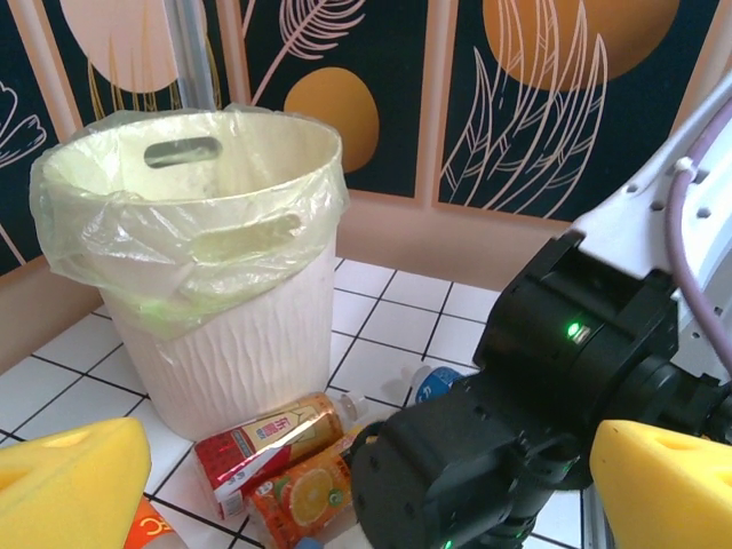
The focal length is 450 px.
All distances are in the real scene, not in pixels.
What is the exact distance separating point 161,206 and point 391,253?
58.4 cm

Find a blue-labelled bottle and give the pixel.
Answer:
(442,381)

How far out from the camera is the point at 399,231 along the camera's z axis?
2.743ft

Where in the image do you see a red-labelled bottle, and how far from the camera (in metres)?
(269, 439), 0.428 metres

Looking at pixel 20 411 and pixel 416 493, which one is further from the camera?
pixel 20 411

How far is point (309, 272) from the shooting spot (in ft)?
1.36

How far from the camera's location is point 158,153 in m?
0.52

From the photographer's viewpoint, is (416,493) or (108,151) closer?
(416,493)

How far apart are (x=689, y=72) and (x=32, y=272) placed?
2.962ft

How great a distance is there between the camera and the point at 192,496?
44.5 centimetres

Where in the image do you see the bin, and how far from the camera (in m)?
[230, 344], 0.407 m

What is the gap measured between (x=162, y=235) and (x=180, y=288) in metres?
0.05

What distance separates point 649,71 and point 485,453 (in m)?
0.62

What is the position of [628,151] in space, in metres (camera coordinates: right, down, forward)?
(0.379, -0.180, 0.642)

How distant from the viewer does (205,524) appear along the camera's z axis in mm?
422

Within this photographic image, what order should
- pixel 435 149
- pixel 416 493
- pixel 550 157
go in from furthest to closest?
pixel 435 149 → pixel 550 157 → pixel 416 493

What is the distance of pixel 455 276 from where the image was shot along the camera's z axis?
33.13 inches

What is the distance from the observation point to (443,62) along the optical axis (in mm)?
666

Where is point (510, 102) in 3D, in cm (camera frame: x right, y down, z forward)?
(21.6, -25.7, 66.2)

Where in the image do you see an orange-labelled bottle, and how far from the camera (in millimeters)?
[309, 491], 392 millimeters

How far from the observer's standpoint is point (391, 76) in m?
0.70
